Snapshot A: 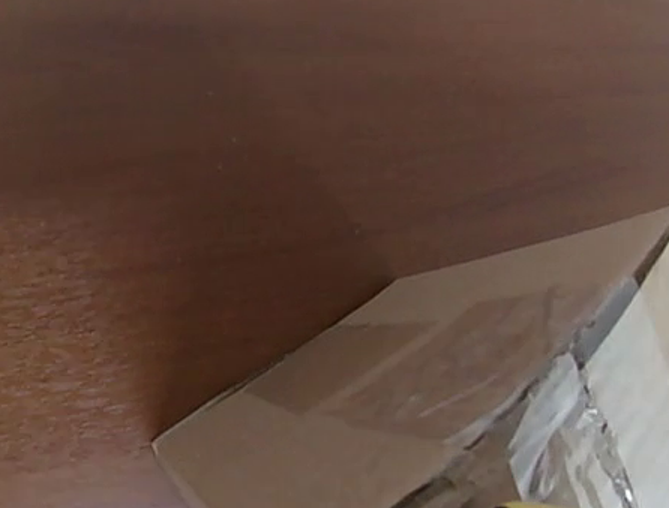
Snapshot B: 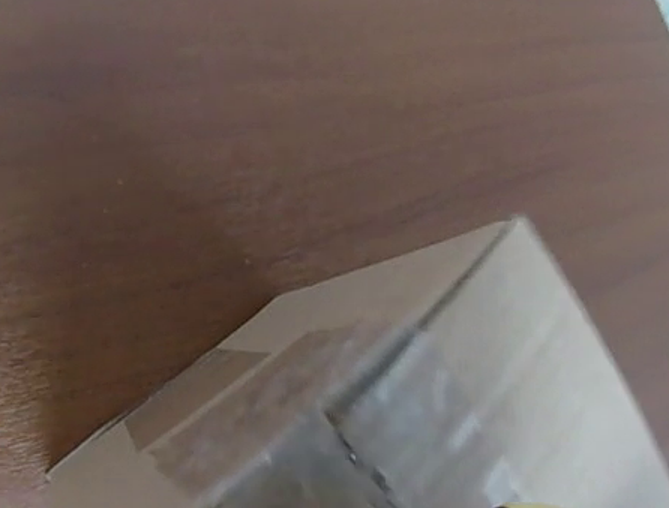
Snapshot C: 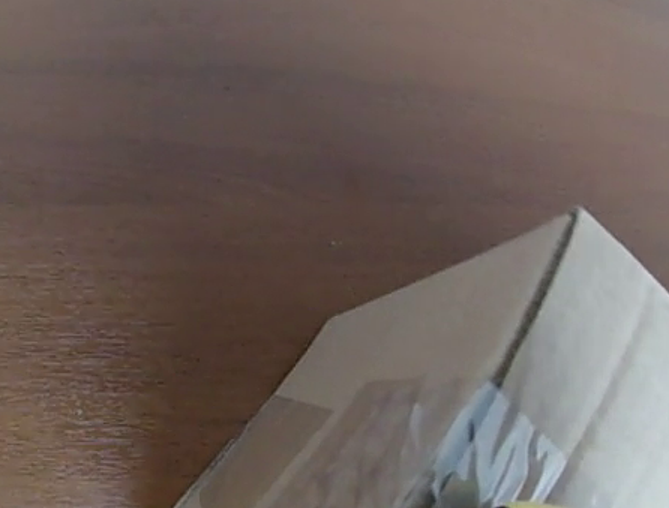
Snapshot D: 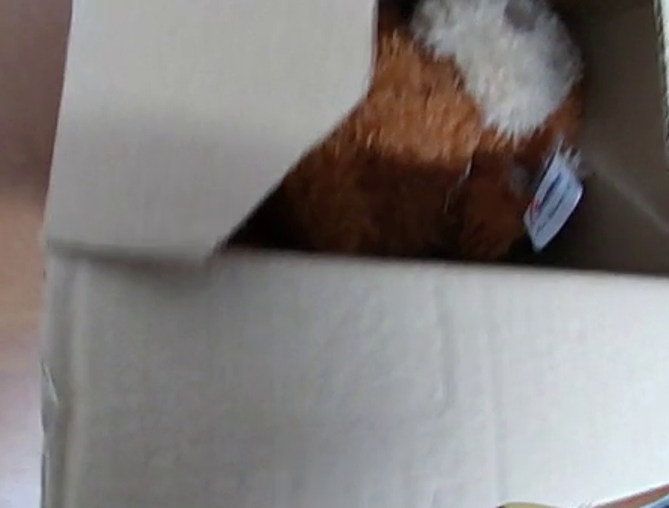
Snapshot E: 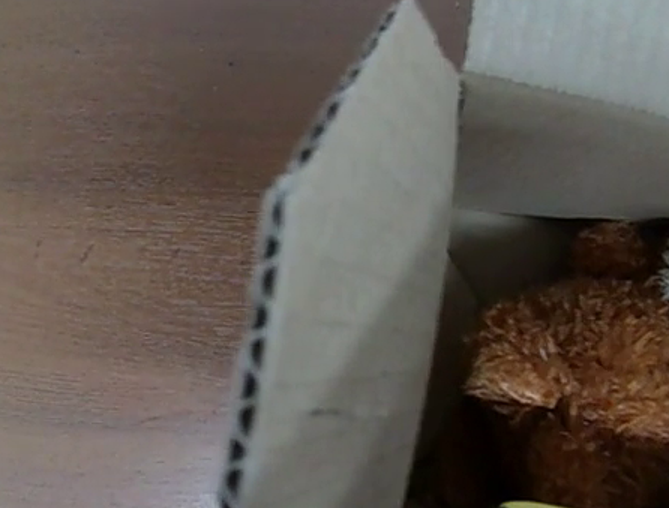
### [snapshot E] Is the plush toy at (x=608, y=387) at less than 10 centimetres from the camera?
No

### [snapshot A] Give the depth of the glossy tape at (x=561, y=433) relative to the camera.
The depth of the glossy tape at (x=561, y=433) is 10.7 centimetres.

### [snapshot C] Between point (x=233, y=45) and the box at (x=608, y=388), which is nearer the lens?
Of the box at (x=608, y=388) and point (x=233, y=45), the shallower in depth is the box at (x=608, y=388).

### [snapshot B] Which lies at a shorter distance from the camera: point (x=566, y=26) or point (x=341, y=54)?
Of point (x=341, y=54) and point (x=566, y=26), the one nearer the lens is point (x=341, y=54).

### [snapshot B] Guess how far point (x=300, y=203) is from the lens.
The camera's distance to point (x=300, y=203) comes out to 30.4 centimetres.

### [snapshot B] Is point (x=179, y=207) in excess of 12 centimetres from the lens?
Yes

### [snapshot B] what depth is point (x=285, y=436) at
The scene depth at point (x=285, y=436) is 11.2 centimetres.

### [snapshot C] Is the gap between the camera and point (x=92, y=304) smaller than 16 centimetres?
No

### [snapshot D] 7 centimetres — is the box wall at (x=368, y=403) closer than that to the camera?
No

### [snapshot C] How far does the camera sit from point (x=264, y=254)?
The estimated depth of point (x=264, y=254) from the camera is 26.1 centimetres.

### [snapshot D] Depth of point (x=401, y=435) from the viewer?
Point (x=401, y=435) appears at a camera distance of 15.2 centimetres.

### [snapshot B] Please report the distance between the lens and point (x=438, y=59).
Looking through the camera, point (x=438, y=59) is about 36.2 centimetres away.

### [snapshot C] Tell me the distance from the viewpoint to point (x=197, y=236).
The range from the camera to point (x=197, y=236) is 25.4 centimetres.

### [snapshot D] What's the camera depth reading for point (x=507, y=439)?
The z-distance from the camera to point (x=507, y=439) is 16.4 centimetres.

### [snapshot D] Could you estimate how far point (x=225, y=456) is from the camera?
In camera coordinates, point (x=225, y=456) has a depth of 13.5 centimetres.

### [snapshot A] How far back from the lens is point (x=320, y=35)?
The camera's distance to point (x=320, y=35) comes out to 29.6 centimetres.

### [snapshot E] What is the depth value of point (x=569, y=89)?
Looking through the camera, point (x=569, y=89) is about 12.6 centimetres away.

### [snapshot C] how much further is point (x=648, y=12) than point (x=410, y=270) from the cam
The additional distance from the camera to point (x=648, y=12), beyond point (x=410, y=270), is 10.7 centimetres.

